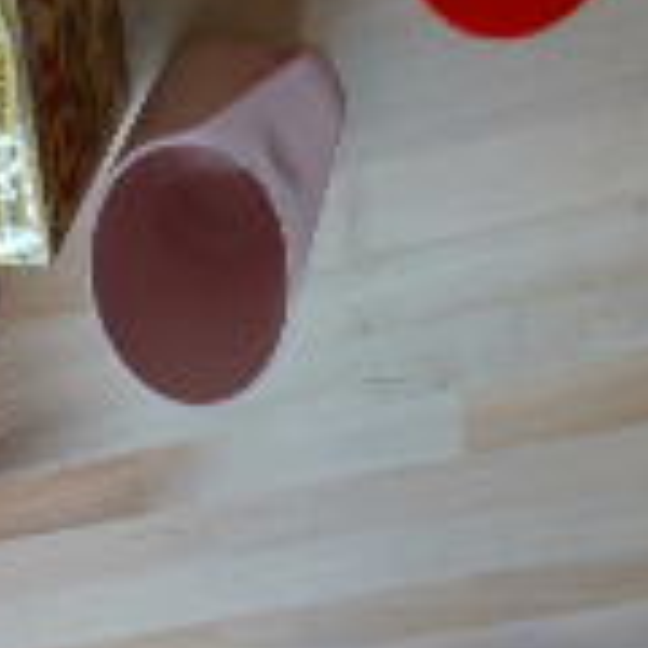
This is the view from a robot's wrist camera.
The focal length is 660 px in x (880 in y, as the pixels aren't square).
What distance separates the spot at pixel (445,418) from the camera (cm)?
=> That's 38.8 cm.
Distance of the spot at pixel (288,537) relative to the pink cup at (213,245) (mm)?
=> About 157 mm, straight-line.
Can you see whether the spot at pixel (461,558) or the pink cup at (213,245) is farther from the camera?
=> The farther one is the spot at pixel (461,558).
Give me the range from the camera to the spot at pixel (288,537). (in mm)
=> I'd estimate 413 mm.
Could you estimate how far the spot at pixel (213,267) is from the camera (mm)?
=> It's 316 mm away.
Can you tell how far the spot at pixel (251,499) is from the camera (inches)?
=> I'd estimate 15.9 in.
